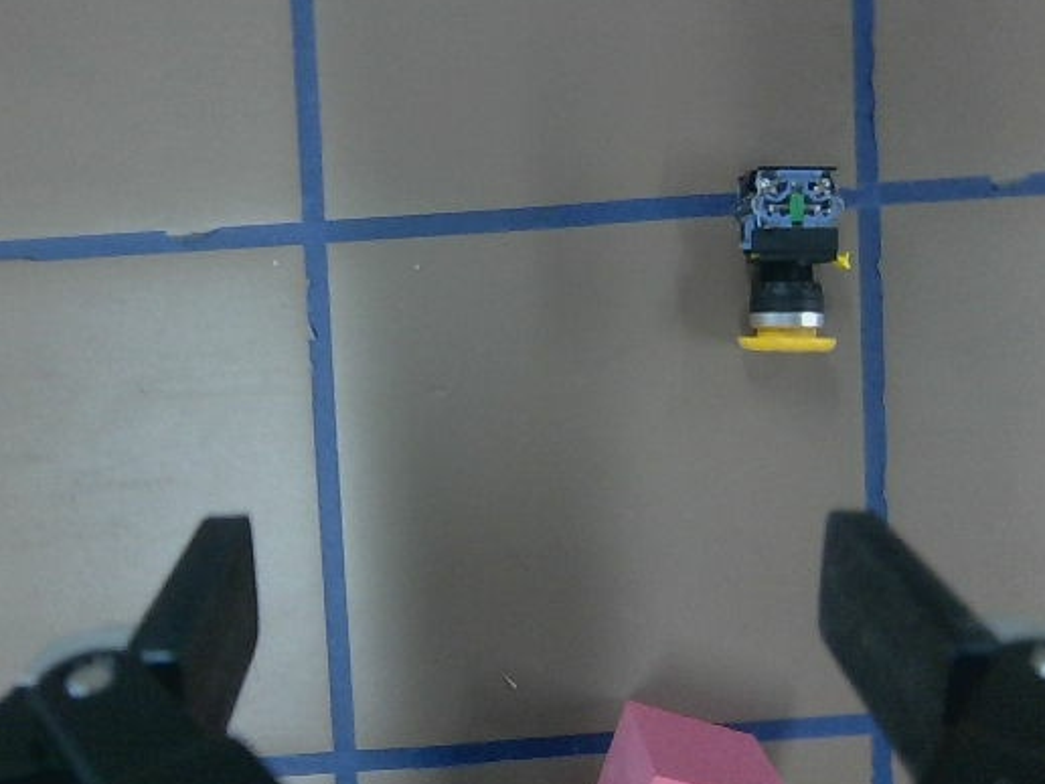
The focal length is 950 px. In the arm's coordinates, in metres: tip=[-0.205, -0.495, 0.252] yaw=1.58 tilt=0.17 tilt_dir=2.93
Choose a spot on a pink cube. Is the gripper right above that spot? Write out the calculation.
Pink cube: pixel (665, 756)
Going straight down, the gripper lands at: (487, 378)
Gap right in the image ≈ 0.068 m
Gap up in the image ≈ -0.149 m
Image right, in the arm's axes = (cos(yaw), sin(yaw)) = (cos(1.58), sin(1.58)) = (-0.009, 1.000)
Image up, in the arm's axes = (-sin(yaw), cos(yaw)) = (-1.000, -0.009)
Move = gap right × image right + gap up × image up = 0.068 × (-0.009, 1.000) + (-0.149) × (-1.000, -0.009) = (0.148, 0.069) m
Goal = tip + move = (-0.205, -0.495) + (0.148, 0.069) = (-0.057, -0.426) m
Length of the move = √(0.148² + 0.069²) = 0.163 m
Lined up (within 0.02 m)? 0.163 ≥ 0.02, so no
